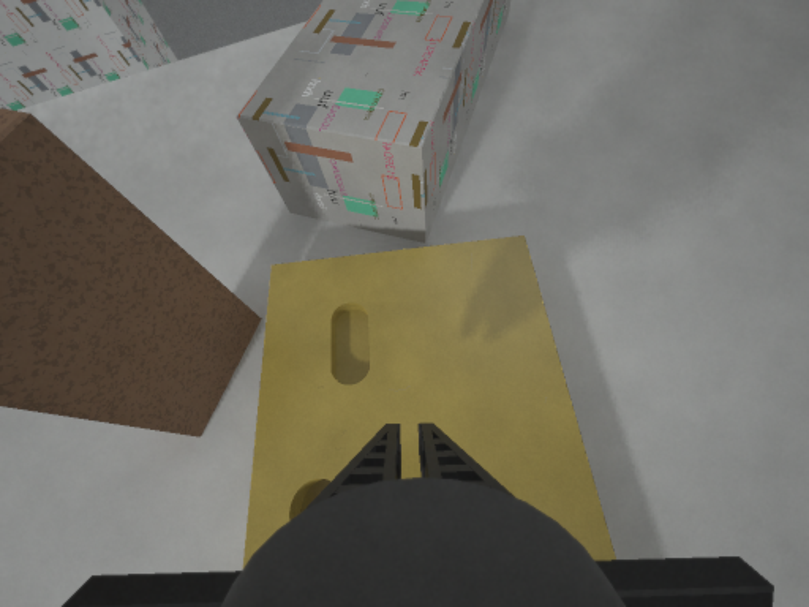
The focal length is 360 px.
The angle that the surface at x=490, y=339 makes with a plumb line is 90 deg.
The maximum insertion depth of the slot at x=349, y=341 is 0.8 cm.
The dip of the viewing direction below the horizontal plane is 64 deg.
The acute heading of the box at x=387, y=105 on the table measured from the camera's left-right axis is 72 deg.
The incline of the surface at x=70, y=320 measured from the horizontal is 90 deg.
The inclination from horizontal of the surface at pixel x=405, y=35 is 0 deg.
